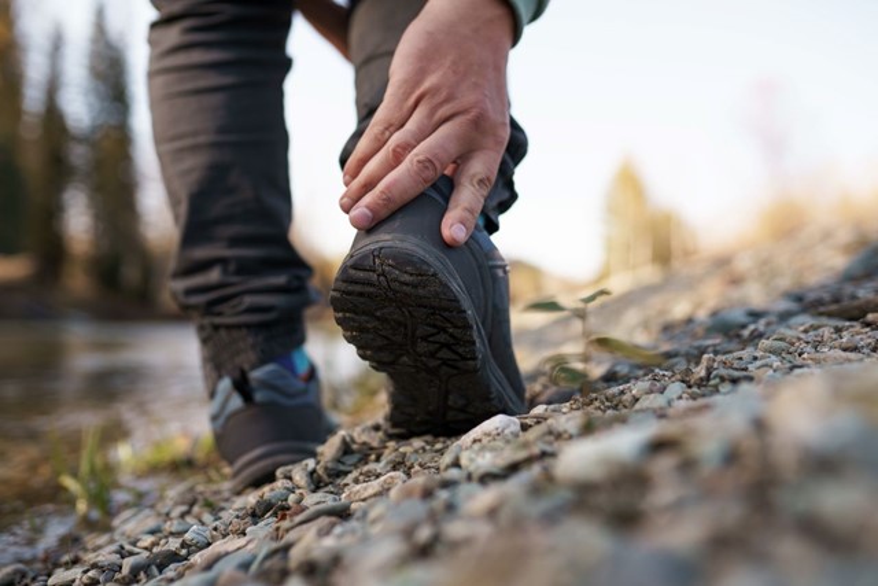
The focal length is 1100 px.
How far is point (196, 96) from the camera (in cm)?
109.2
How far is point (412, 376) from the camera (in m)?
0.935
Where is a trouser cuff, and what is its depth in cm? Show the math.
Pixel: (244, 347)
Endpoints: (202, 358), (303, 331)
Apparent size = √((303 - 202)² + (358 - 331)²) = 105 px
Physical size ≈ 10.5 cm
Distance = focal length · physical size / apparent size = 1100 · 10.5 / 105 = 110.0 cm
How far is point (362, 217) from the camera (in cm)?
88.2
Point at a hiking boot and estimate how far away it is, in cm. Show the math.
Pixel: (431, 320)
Endpoints: (393, 216), (469, 427)
Apparent size = √((469 - 393)² + (427 - 216)²) = 224 px
Physical size ≈ 18.3 cm
Distance = focal length · physical size / apparent size = 1100 · 18.3 / 224 = 89.9 cm
